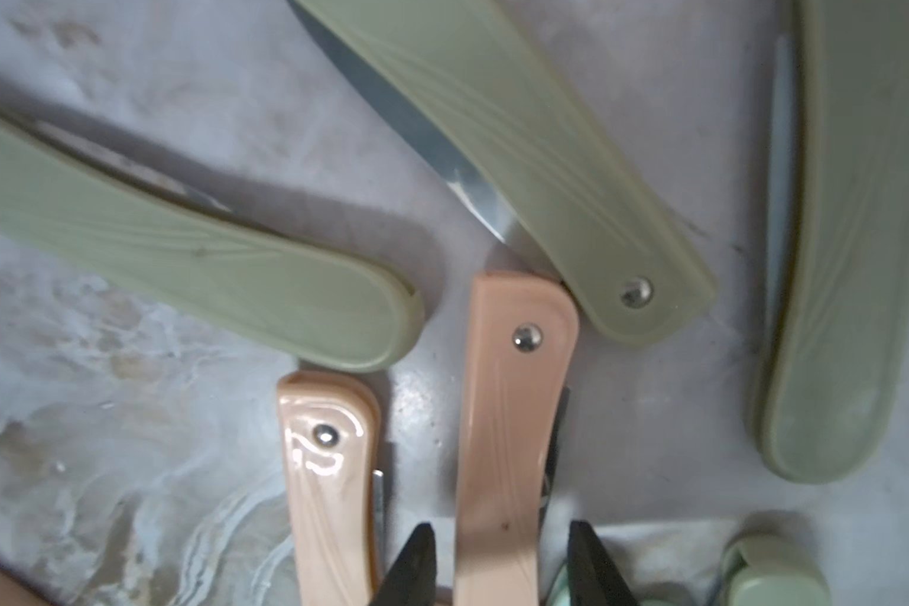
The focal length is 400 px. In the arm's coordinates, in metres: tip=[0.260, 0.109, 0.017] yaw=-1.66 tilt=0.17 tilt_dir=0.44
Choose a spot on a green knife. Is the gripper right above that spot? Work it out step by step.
Green knife: pixel (33, 180)
Going straight down, the gripper lands at: (505, 545)
Offset right in the image ≈ -0.086 m
Offset up in the image ≈ 0.077 m
Image right, in the arm's axes = (cos(yaw), sin(yaw)) = (cos(-1.66), sin(-1.66)) = (-0.089, -0.996)
Image up, in the arm's axes = (-sin(yaw), cos(yaw)) = (0.996, -0.089)
Move = offset right × image right + offset up × image up = -0.086 × (-0.089, -0.996) + 0.077 × (0.996, -0.089) = (0.084, 0.079) m
Target = tip + move = (0.260, 0.109) + (0.084, 0.079) = (0.344, 0.188) m
Length of the move = √(0.084² + 0.079²) = 0.115 m
Lined up (within 0.02 m)? 0.115 ≥ 0.02, so no
